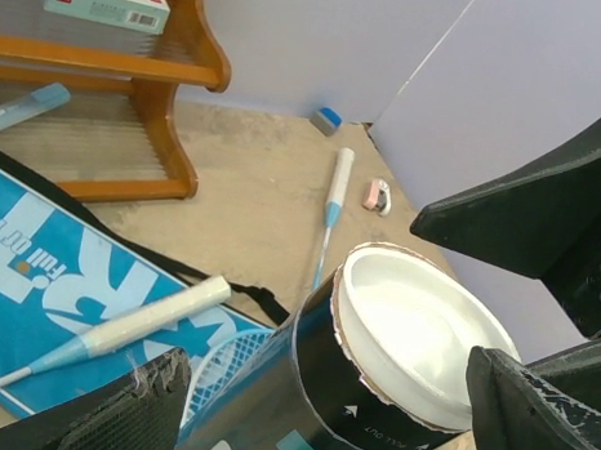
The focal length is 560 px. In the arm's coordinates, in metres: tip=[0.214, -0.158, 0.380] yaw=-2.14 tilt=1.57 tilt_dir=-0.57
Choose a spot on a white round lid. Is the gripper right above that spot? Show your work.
White round lid: at (410, 319)
Where the gripper would land: (319, 378)
Offset right in the picture ≈ 0.023 m
Offset up in the picture ≈ 0.020 m
Picture right, in the arm's axes = (cos(yaw), sin(yaw)) = (cos(-2.14), sin(-2.14)) = (-0.539, -0.842)
Picture up, in the arm's axes = (-sin(yaw), cos(yaw)) = (0.842, -0.539)
Move = offset right × picture right + offset up × picture up = 0.023 × (-0.539, -0.842) + 0.020 × (0.842, -0.539) = (0.004, -0.030) m
New position = tip + move = (0.214, -0.158) + (0.004, -0.030) = (0.218, -0.188) m
Distance to move = √(0.004² + (-0.030)²) = 0.030 m
Lined up (within 0.02 m)? 0.030 ≥ 0.02, so no
